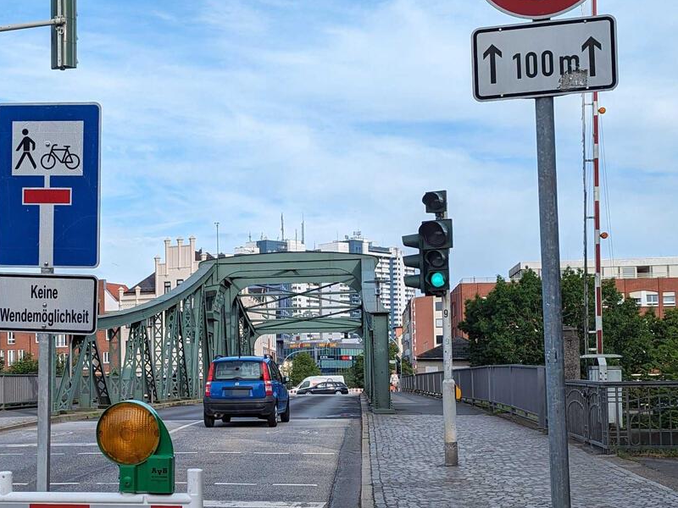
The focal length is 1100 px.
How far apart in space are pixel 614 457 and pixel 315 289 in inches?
1956

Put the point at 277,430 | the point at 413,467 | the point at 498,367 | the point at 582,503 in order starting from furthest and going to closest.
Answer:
the point at 498,367, the point at 277,430, the point at 413,467, the point at 582,503

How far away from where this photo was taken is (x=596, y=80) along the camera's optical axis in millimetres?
4948

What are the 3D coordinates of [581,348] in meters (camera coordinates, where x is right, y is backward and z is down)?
(9.52, -45.45, 3.81)

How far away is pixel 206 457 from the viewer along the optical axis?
16396 millimetres

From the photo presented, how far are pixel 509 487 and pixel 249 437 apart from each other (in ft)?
34.9

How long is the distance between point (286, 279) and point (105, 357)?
863cm

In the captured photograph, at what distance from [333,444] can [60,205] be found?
15607 millimetres

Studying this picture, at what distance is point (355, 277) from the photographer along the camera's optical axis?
147 feet

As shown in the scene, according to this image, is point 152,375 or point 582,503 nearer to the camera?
point 582,503

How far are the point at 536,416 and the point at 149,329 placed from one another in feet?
74.9

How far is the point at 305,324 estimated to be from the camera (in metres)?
76.7

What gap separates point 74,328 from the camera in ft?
14.4

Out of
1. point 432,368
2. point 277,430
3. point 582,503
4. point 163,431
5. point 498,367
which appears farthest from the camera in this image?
point 432,368

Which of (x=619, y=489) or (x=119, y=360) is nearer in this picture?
(x=619, y=489)

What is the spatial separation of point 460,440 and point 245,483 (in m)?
6.72

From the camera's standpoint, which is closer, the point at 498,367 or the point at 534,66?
the point at 534,66

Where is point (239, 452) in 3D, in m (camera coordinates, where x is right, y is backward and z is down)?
(-1.59, -17.58, 3.20)

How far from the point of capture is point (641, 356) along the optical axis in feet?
159

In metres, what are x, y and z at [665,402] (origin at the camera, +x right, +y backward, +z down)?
(4.45, -15.89, 2.07)

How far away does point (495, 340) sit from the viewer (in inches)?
2381

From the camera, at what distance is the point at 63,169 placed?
179 inches

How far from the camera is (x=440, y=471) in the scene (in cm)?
1366
